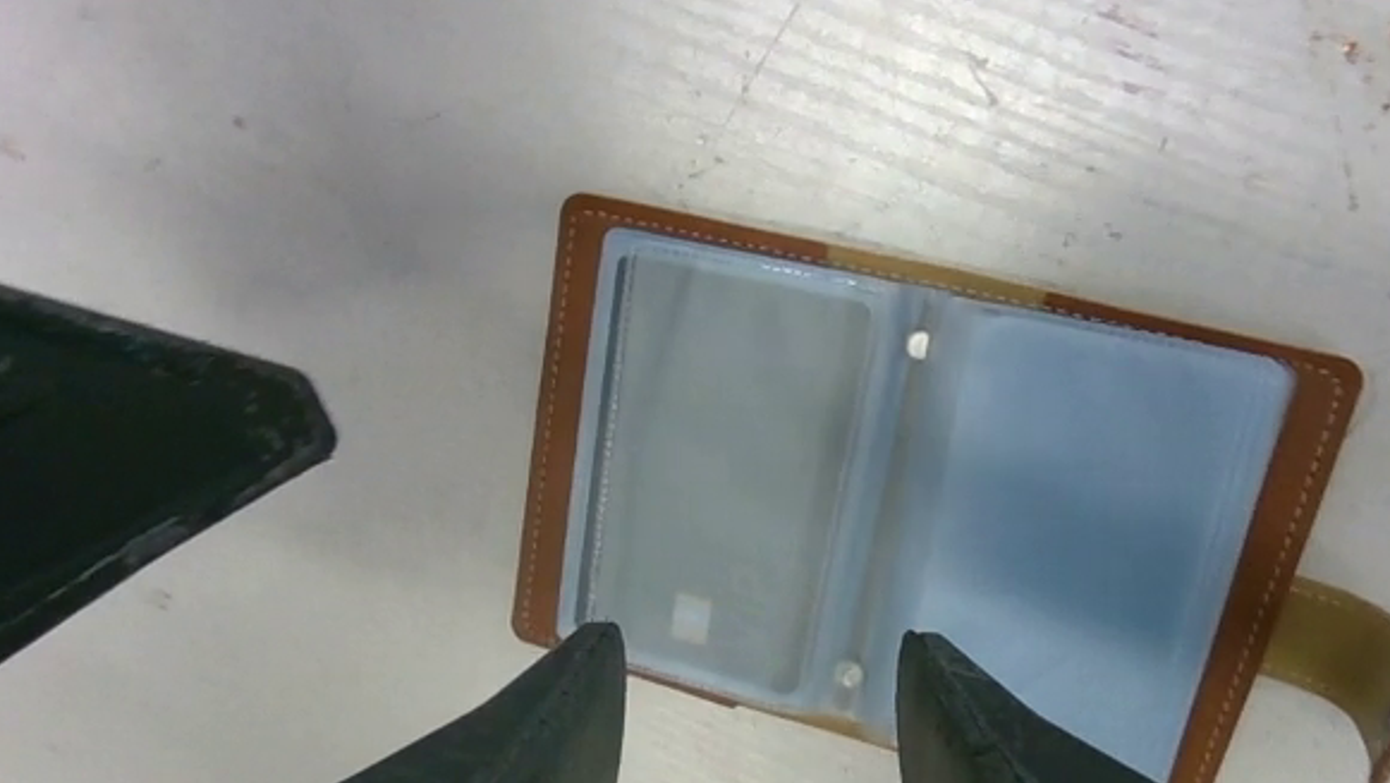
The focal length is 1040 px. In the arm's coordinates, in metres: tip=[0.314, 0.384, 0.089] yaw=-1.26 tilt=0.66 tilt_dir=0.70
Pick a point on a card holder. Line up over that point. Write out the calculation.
Card holder: pixel (872, 448)
Spot straight below the gripper: (854, 523)
Error right in the picture: about 0.004 m
Error up in the picture: about 0.016 m
Picture right, in the arm's axes = (cos(yaw), sin(yaw)) = (cos(-1.26), sin(-1.26)) = (0.306, -0.952)
Picture up, in the arm's axes = (-sin(yaw), cos(yaw)) = (0.952, 0.306)
Move = error right * picture right + error up * picture up = 0.004 * (0.306, -0.952) + 0.016 * (0.952, 0.306) = (0.016, 0.001) m
New position = tip + move = (0.314, 0.384) + (0.016, 0.001) = (0.330, 0.385) m
Length of the move = sqrt(0.016^2 + 0.001^2) = 0.016 m
Lined up to begin with (within 0.02 m)? 0.016 < 0.02, so yes
